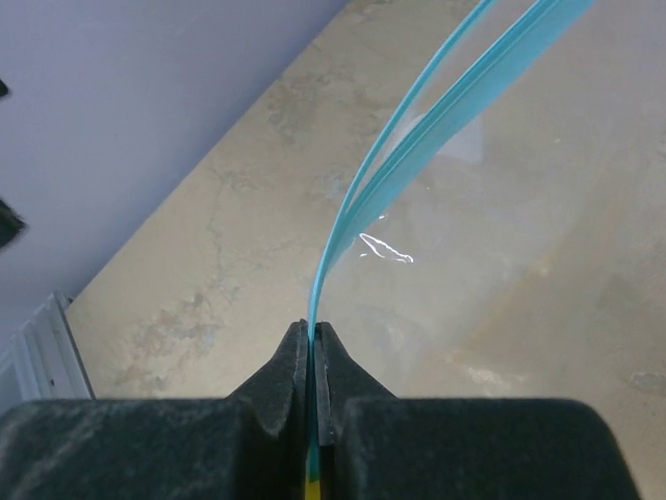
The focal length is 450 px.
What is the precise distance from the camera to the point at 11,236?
0.107 m

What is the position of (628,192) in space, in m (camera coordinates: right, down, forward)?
(0.222, -0.043, 0.346)

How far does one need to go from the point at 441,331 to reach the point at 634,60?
286 millimetres

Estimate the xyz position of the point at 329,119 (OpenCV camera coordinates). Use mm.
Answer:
(-5, -153, 533)

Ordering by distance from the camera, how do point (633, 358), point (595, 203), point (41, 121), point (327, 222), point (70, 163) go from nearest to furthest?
point (633, 358) < point (595, 203) < point (327, 222) < point (41, 121) < point (70, 163)

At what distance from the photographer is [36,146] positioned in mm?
508

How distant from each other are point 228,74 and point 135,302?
32.2 centimetres

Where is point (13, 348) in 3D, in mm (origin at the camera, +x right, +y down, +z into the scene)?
(-443, 136, 602)

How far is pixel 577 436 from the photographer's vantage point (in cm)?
3.3

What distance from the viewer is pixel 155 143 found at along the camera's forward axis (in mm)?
590

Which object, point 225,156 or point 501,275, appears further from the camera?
point 225,156

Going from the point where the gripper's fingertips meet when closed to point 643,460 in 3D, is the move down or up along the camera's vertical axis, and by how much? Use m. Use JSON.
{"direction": "down", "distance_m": 0.097}

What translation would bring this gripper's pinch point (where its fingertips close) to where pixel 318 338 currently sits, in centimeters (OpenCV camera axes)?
(0.3, -0.4, -2.1)

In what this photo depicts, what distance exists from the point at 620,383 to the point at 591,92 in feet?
0.819

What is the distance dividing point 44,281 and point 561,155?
24.76 inches

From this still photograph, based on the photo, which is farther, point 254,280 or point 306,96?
point 306,96

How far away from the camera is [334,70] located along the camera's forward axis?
1.873 feet

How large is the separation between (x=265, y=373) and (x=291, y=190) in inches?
16.53

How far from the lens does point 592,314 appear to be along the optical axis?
1.048 feet

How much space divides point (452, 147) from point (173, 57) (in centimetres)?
35.9

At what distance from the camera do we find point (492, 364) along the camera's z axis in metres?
0.333

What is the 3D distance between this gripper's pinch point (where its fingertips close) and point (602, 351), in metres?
0.249

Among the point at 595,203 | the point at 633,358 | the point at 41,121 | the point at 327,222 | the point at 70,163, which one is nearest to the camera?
the point at 633,358

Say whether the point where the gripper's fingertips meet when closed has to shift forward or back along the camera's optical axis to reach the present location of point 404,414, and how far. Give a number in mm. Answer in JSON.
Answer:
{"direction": "back", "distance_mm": 113}

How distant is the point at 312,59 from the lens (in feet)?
1.976

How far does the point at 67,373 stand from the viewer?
533mm
